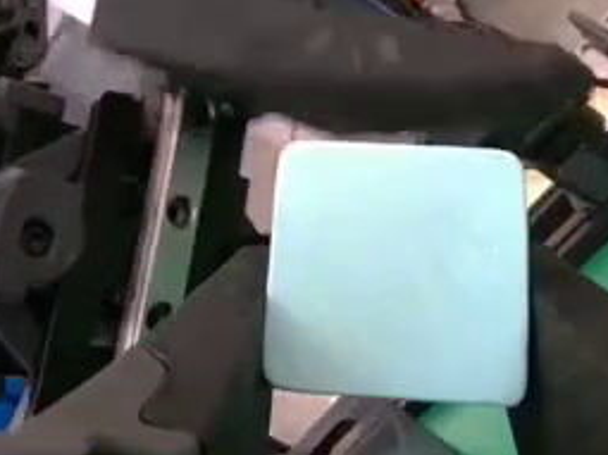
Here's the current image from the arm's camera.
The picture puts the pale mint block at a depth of 0.090 meters.
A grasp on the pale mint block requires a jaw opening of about 0.030 meters.
